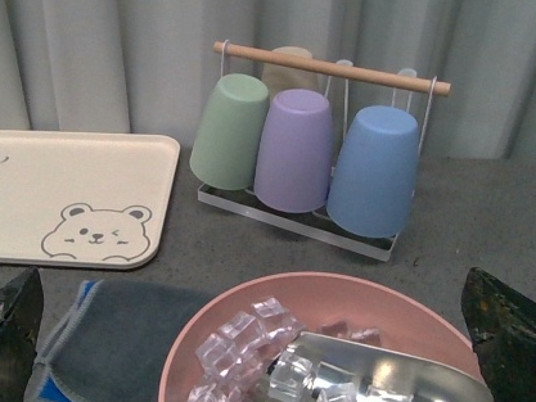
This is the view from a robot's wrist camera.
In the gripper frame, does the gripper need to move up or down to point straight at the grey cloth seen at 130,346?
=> down
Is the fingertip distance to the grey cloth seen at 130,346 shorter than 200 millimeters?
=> no
